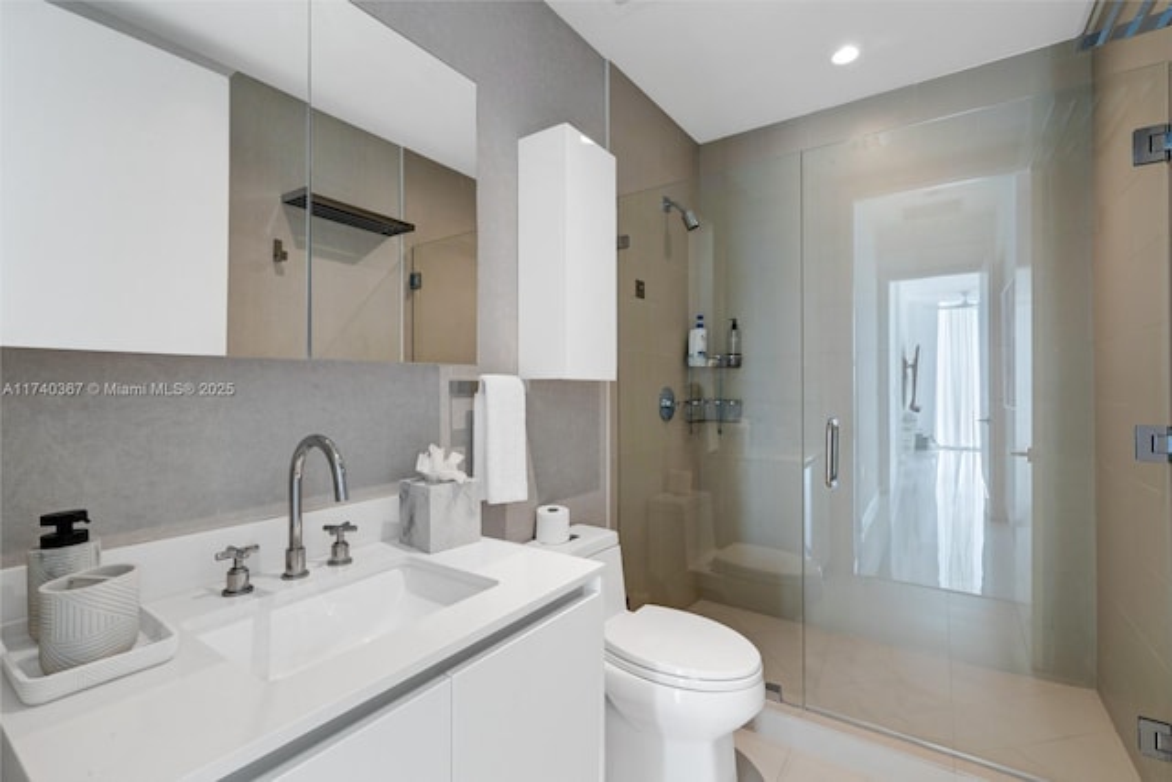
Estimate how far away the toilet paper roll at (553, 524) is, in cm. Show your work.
Edges: (552, 504), (552, 545)
Actual size ≈ 12.3 cm
Size in pixels = 545 − 504 = 41 px
Focal length ≈ 550 px
Depth = focal length × actual size ÷ size in pixels = 550 × 12.3 ÷ 41 = 165.0 cm
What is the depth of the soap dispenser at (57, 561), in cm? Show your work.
Edges: (84, 509), (34, 640)
Actual size ≈ 19.8 cm
Size in pixels = √((84 − 34)² + (640 − 509)²) = 140 px
Depth = focal length × actual size ÷ size in pixels = 550 × 19.8 ÷ 140 = 77.8 cm
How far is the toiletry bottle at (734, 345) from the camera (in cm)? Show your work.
Edges: (734, 317), (734, 367)
Actual size ≈ 21.5 cm
Size in pixels = 367 − 317 = 50 px
Depth = focal length × actual size ÷ size in pixels = 550 × 21.5 ÷ 50 = 236.5 cm
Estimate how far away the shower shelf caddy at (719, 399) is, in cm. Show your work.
Edges: (720, 354), (720, 432)
Actual size ≈ 33.9 cm
Size in pixels = 432 − 354 = 78 px
Depth = focal length × actual size ÷ size in pixels = 550 × 33.9 ÷ 78 = 239.0 cm
